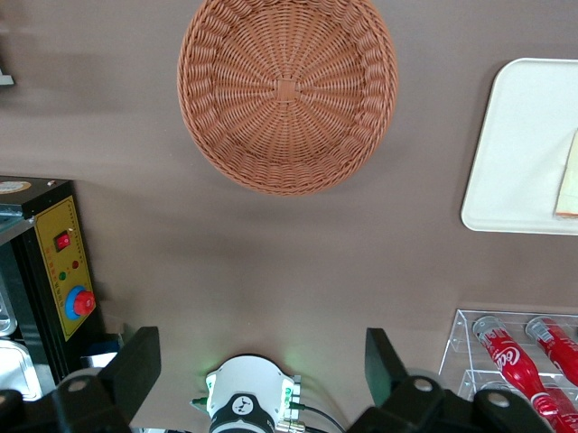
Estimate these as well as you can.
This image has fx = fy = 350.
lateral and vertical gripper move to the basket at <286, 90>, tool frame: right: 0.8 centimetres and up: 18.1 centimetres
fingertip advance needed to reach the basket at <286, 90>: 37.7 centimetres
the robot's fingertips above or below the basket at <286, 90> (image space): below
